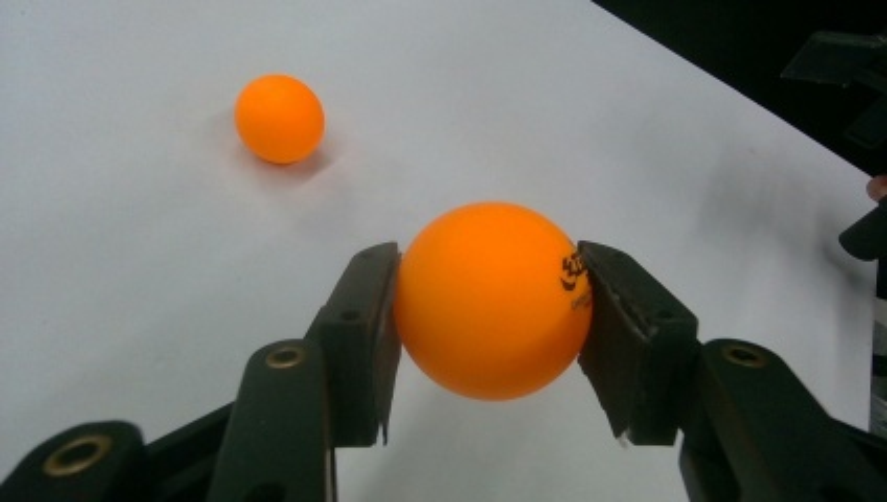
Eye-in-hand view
How wide is the orange ball @ (279, 109) from the gripper's point of view, in meters? Digits only. 0.038
